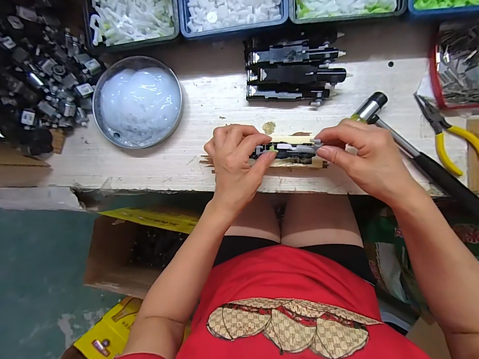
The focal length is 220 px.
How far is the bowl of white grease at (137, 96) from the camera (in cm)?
35.6
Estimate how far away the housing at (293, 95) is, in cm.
33.6
